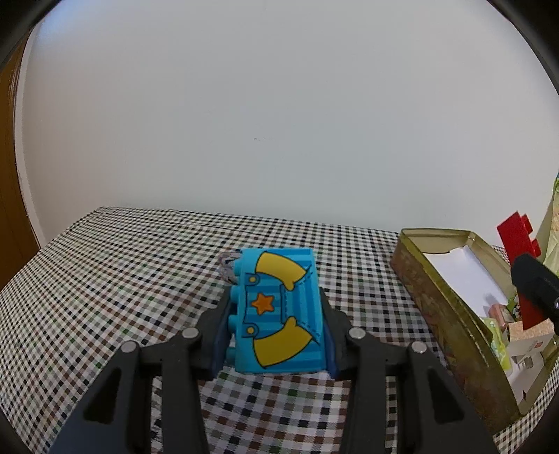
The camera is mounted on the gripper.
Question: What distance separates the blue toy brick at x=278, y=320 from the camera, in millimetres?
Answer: 91

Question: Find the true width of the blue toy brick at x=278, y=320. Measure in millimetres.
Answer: 39

